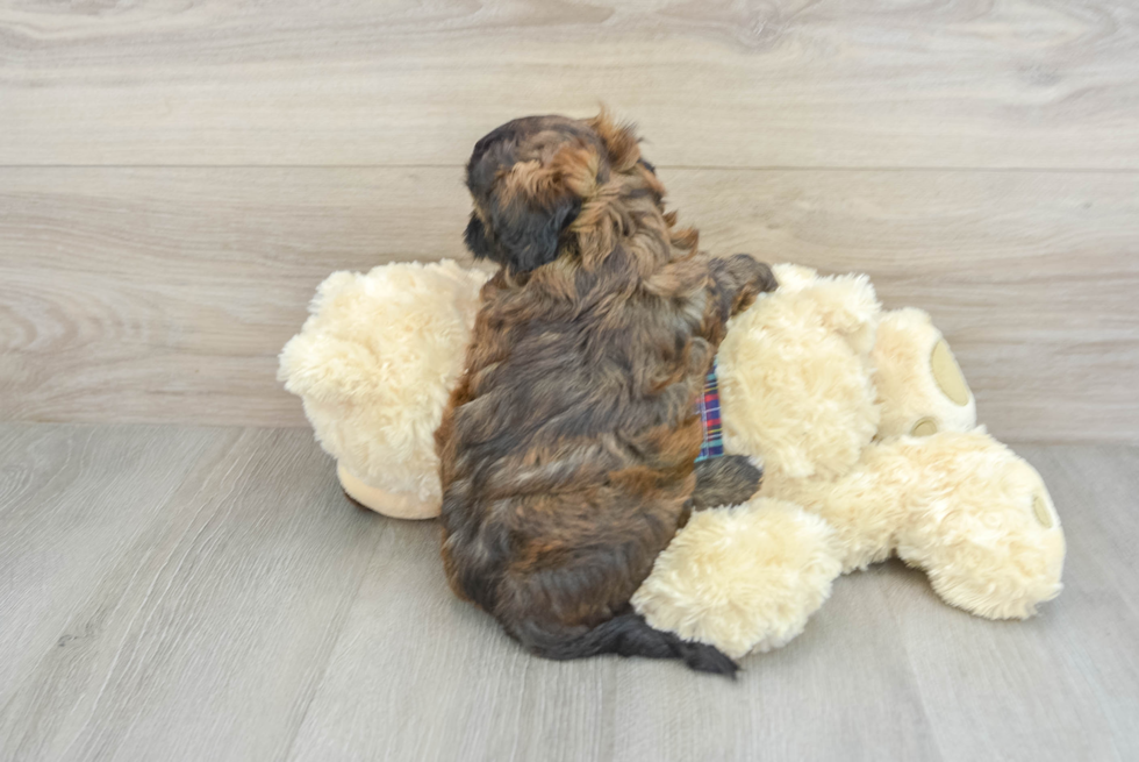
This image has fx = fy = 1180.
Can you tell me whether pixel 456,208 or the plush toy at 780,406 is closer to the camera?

plush toy at 780,406

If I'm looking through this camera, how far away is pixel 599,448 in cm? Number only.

48.6

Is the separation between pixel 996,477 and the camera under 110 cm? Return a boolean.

true

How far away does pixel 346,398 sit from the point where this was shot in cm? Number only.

54.9

